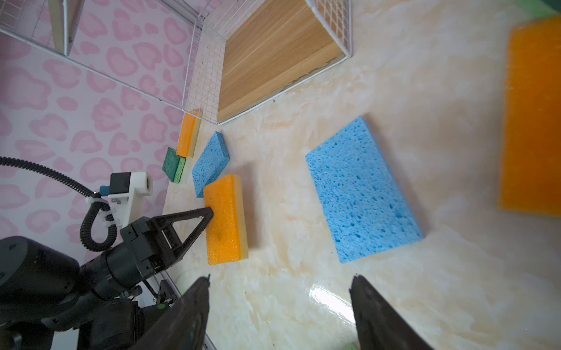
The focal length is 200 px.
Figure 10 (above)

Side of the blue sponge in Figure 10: right.
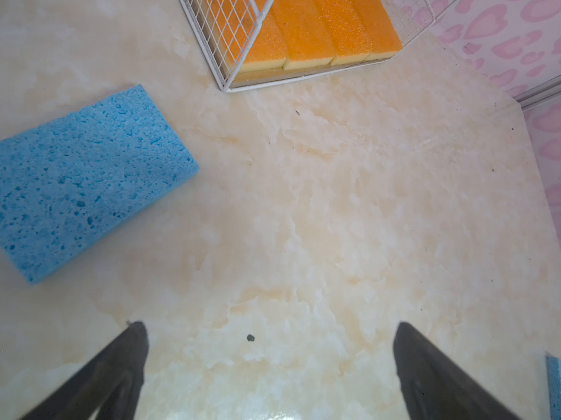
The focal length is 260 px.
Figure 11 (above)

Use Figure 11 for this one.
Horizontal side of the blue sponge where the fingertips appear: right
